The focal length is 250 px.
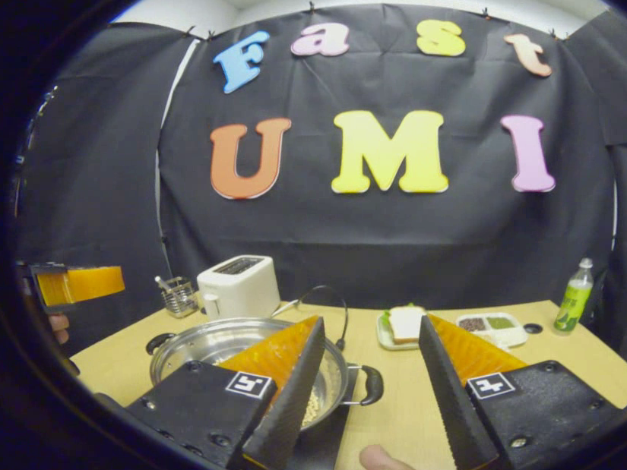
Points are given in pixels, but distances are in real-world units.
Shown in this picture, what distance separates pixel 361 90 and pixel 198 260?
0.909 m

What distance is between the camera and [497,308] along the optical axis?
19.80 inches

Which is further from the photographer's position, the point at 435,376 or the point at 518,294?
the point at 518,294

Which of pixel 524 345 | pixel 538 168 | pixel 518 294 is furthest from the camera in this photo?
pixel 518 294

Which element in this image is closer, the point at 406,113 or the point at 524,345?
the point at 524,345

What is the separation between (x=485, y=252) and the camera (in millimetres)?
633

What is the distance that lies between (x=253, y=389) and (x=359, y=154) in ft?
2.484

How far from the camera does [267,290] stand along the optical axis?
624 mm

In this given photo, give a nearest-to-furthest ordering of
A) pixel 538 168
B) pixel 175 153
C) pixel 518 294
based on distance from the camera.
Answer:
pixel 538 168 < pixel 518 294 < pixel 175 153

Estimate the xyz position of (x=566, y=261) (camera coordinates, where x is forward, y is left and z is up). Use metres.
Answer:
(0.511, -0.881, -0.127)

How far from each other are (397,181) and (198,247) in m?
0.757

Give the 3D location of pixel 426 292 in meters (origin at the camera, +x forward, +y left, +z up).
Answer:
(0.709, -0.357, -0.218)

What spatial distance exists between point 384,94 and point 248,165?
1.756 feet

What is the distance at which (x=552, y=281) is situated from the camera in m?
0.546

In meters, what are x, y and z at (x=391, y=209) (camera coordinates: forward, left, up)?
(0.712, -0.236, 0.089)

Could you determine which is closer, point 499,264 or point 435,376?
point 435,376

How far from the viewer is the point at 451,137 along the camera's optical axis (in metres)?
0.621

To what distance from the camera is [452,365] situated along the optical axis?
75 millimetres

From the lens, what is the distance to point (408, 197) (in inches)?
27.22

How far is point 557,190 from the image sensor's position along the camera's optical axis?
0.501 meters

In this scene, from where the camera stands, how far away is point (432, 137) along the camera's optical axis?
645 mm

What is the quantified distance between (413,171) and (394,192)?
3.88 inches

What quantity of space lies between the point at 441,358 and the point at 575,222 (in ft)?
3.104
